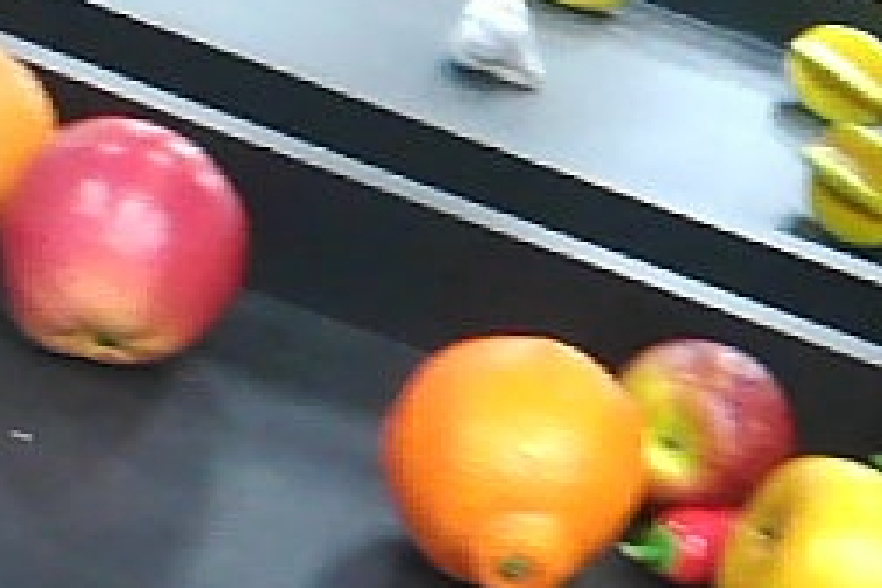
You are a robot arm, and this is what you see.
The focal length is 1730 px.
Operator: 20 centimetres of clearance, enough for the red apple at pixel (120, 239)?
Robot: Yes
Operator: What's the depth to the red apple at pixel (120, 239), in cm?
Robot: 66.0
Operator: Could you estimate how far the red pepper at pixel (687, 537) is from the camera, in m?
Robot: 0.678
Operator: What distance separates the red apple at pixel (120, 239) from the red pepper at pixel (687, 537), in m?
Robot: 0.247
